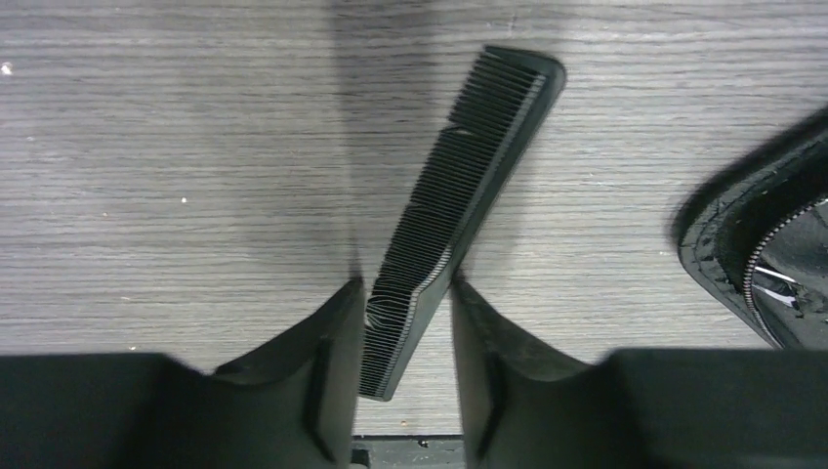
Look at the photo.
the black pouch from gripper fingertips (mm)	105
sideways offset of the black comb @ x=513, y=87 from fingertips (mm; count right as positive)	26
the black comb z distance from camera (mm)	96
